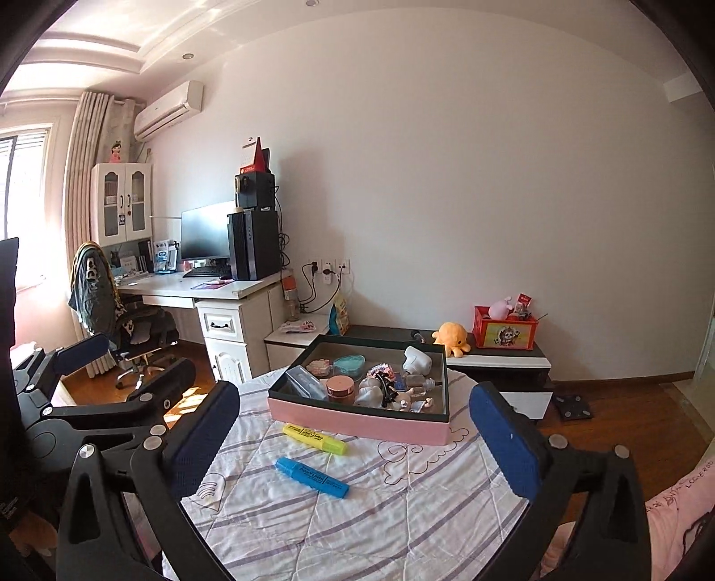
Q: Guess how far the tabletop at pixel [402, 514] is from the lens.
A: approx. 0.25 m
Q: Which one's nearer, the blue highlighter at pixel [312, 477] or the point at [503, 433]?
A: the point at [503, 433]
Q: How far into the scene is the yellow highlighter at pixel [315, 438], counting from the camera?
A: approx. 0.36 m
Q: Depth reading at the point at [156, 219]?
A: approx. 1.88 m
Q: camera-to-point at [182, 103] minus camera-to-pink box at pixel [358, 418]?
A: approx. 0.97 m
Q: How far away from the viewer does the point at [355, 233] sit?
A: approx. 1.50 m
Q: Tell which is farther away: the point at [478, 341] or the point at [144, 229].
A: the point at [144, 229]
